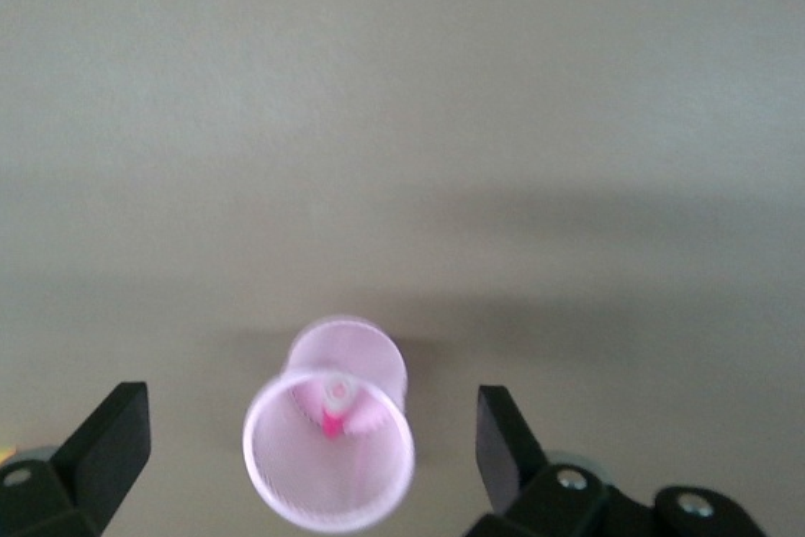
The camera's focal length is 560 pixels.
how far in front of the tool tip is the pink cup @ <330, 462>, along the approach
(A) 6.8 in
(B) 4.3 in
A
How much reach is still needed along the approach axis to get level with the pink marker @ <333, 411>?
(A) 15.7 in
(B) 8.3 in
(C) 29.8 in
B
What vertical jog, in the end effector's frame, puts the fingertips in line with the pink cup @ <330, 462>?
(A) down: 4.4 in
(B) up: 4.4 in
A
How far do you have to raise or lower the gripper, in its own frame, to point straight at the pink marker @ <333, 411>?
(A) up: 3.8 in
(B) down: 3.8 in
B
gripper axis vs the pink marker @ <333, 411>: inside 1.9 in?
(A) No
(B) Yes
A
